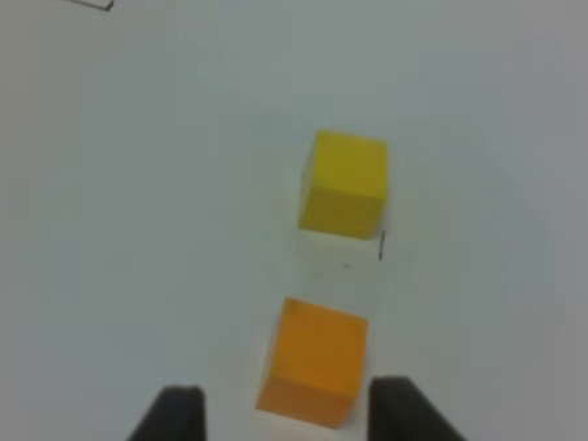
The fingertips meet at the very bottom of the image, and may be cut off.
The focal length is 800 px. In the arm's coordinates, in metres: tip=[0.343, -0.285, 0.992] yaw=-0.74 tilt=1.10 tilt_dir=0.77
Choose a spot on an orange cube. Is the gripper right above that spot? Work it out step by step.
Orange cube: at (316, 358)
Going straight down, the gripper lands: below the image
Gap right in the image: about 0.058 m
Gap up in the image: about 0.126 m
Image right, in the arm's axes = (cos(yaw), sin(yaw)) = (cos(-0.74), sin(-0.74)) = (0.738, -0.674)
Image up, in the arm's axes = (-sin(yaw), cos(yaw)) = (0.674, 0.738)
Move = gap right * image right + gap up * image up = 0.058 * (0.738, -0.674) + 0.126 * (0.674, 0.738) = (0.128, 0.054) m
Goal = tip + move = (0.343, -0.285) + (0.128, 0.054) = (0.471, -0.231) m
Length of the move = sqrt(0.128^2 + 0.054^2) = 0.139 m
Lined up (within 0.02 m)? 0.139 >= 0.02, so no
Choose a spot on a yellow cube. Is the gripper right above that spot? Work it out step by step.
Yellow cube: at (345, 181)
Going straight down, the gripper lands: below the image
Gap right in the image: about 0.080 m
Gap up in the image: about 0.229 m
Image right, in the arm's axes = (cos(yaw), sin(yaw)) = (cos(-0.74), sin(-0.74)) = (0.738, -0.674)
Image up, in the arm's axes = (-sin(yaw), cos(yaw)) = (0.674, 0.738)
Move = gap right * image right + gap up * image up = 0.080 * (0.738, -0.674) + 0.229 * (0.674, 0.738) = (0.213, 0.115) m
Goal = tip + move = (0.343, -0.285) + (0.213, 0.115) = (0.556, -0.170) m
Length of the move = sqrt(0.213^2 + 0.115^2) = 0.242 m
Lined up (within 0.02 m)? 0.242 >= 0.02, so no
